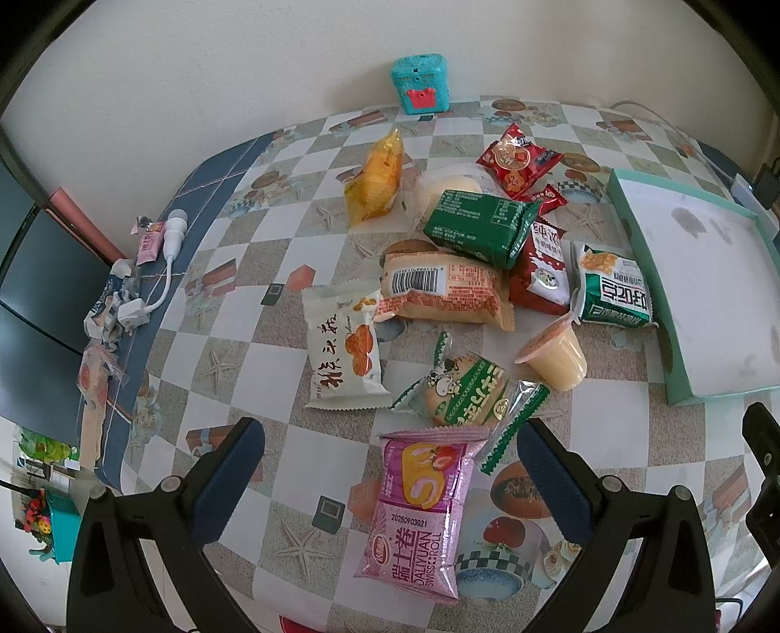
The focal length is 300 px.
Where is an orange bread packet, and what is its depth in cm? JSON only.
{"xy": [437, 287], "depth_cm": 19.0}
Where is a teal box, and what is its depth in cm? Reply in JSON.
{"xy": [418, 78], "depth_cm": 30.4}
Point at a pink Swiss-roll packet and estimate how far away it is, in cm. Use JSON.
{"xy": [415, 524], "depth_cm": 13.0}
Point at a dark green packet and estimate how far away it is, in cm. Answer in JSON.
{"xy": [486, 227], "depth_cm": 17.8}
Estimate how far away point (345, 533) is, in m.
0.167
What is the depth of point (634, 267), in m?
0.165
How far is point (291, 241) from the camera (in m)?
0.301
